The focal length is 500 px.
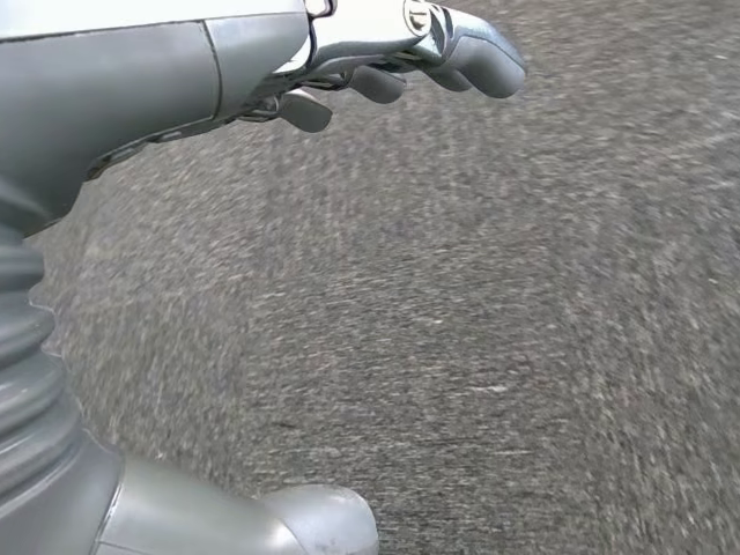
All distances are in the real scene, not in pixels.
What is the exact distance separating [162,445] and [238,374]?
0.16 metres

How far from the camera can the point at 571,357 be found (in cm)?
54.3

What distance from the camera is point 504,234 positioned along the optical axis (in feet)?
2.10

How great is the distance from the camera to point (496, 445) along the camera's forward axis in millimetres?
539

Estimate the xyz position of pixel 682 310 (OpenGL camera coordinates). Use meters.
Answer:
(0.333, -0.035, -0.514)

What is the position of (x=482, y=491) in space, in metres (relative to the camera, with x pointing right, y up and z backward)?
(0.121, -0.230, -0.526)

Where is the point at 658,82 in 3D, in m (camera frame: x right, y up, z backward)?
(0.379, 0.256, -0.637)

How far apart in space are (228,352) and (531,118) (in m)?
0.56

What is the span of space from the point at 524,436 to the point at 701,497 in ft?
0.55

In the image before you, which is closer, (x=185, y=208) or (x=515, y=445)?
(x=515, y=445)

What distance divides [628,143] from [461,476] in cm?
45.8

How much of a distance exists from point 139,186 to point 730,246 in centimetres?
101.2

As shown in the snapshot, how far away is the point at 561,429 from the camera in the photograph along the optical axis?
51.8 cm

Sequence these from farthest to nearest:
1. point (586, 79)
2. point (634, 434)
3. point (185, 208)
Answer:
point (185, 208) → point (586, 79) → point (634, 434)

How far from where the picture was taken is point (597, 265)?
0.57m

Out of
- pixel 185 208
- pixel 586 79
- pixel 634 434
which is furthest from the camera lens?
pixel 185 208

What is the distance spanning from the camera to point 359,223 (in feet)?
2.46

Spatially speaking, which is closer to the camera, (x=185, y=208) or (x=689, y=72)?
(x=689, y=72)

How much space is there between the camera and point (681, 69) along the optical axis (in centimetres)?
63.1

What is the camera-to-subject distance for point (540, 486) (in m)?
0.50

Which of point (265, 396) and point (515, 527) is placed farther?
point (265, 396)

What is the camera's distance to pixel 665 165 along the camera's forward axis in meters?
0.59

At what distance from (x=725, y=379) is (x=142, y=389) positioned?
0.78m
